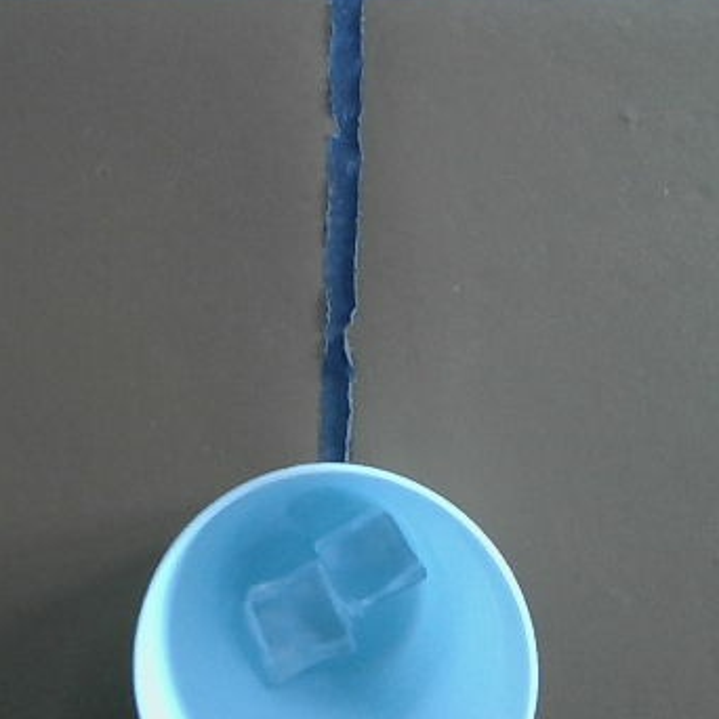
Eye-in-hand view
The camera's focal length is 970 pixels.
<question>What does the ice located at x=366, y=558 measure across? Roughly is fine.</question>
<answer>Around 2 centimeters</answer>
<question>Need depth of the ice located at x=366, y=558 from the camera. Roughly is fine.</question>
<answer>Around 26 centimeters</answer>
